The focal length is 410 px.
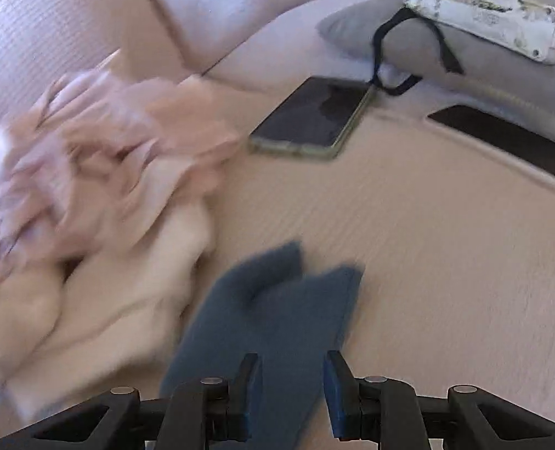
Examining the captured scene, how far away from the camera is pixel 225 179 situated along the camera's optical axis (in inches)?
12.44

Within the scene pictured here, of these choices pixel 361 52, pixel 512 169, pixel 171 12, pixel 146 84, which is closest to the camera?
pixel 512 169

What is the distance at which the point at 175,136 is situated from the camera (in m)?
0.29

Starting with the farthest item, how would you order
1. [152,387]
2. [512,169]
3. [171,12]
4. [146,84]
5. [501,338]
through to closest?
[171,12], [146,84], [512,169], [152,387], [501,338]

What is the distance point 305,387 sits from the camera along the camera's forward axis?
0.18 meters

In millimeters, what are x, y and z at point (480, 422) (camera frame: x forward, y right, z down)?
(65, 39, 37)

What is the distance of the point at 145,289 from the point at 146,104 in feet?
0.48

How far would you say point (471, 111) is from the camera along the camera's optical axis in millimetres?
334

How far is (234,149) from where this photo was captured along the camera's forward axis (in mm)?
328

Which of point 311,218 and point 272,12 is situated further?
point 272,12

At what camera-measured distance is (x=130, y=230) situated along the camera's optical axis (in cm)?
26.2

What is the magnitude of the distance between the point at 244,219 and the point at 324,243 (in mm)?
61

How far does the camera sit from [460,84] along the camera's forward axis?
1.074 ft

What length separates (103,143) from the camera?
272 mm

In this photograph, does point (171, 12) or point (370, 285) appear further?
point (171, 12)

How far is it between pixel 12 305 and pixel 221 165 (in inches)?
7.63

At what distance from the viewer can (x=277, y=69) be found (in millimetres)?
457

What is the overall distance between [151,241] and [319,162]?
139 millimetres

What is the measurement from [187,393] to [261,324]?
0.13m

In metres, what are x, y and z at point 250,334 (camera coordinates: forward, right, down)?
(0.209, -0.015, 0.057)

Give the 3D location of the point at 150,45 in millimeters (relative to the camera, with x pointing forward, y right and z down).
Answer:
(451, -156, -222)

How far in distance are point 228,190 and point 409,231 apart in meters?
0.14

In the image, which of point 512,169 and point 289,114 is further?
point 289,114
